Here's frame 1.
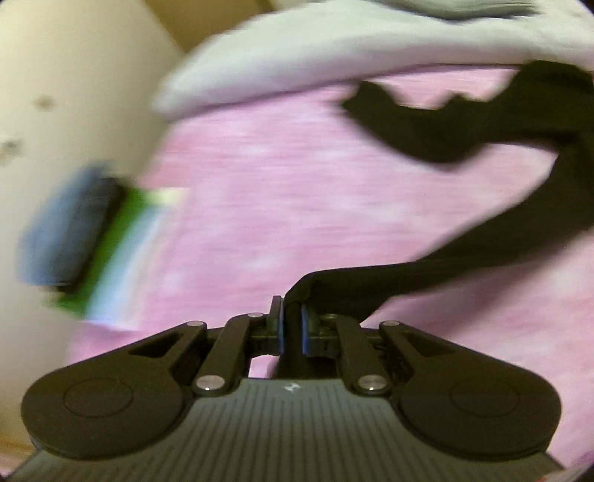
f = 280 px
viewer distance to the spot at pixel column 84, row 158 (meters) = 1.24
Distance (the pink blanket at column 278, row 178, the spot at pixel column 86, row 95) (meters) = 1.65
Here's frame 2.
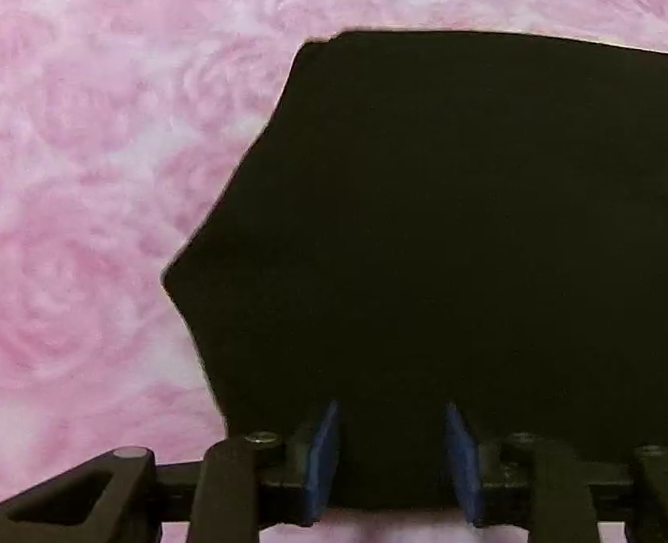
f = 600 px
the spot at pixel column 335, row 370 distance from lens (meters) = 0.18
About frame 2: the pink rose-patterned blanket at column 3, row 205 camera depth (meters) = 0.29
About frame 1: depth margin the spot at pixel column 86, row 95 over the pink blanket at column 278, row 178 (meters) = 0.73
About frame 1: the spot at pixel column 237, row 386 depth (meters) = 0.06
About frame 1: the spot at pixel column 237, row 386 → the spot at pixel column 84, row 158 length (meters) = 1.77
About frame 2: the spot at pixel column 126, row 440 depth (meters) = 0.20
